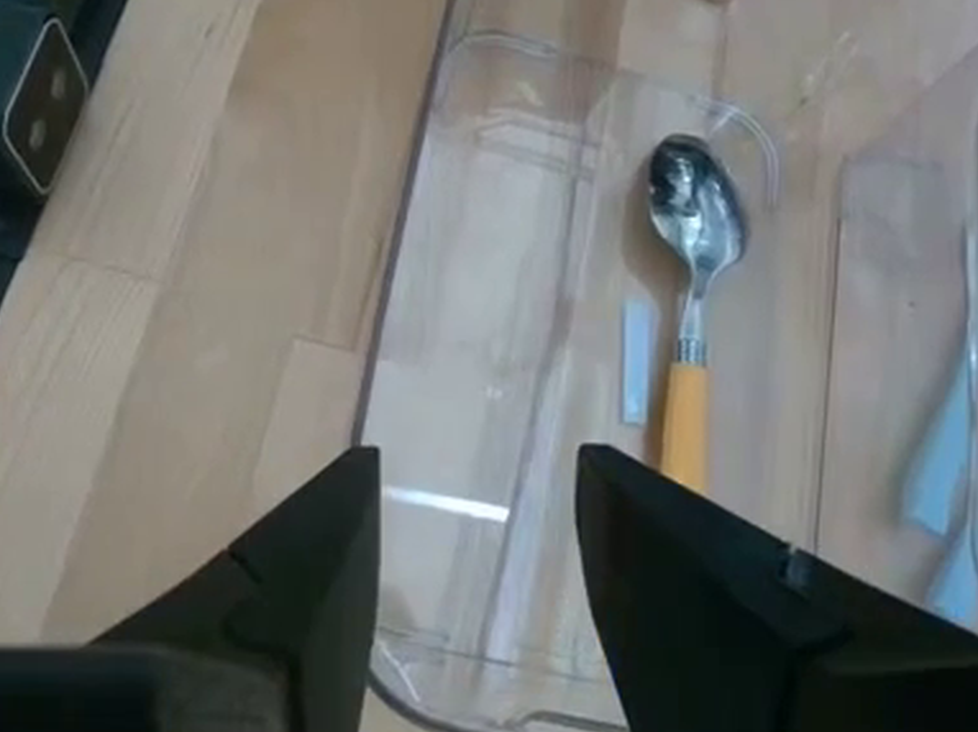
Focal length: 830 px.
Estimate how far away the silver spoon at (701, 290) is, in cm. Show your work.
Actual span ≈ 12.2 cm
Endpoints: (694, 138), (709, 460)
Span in the image = √((709 - 694)² + (460 - 138)²) = 322 px
Depth = focal length · actual span / span in the image = 830 · 12.2 / 322 = 31.4 cm
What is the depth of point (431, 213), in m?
0.298
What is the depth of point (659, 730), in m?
0.080
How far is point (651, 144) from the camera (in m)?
0.322
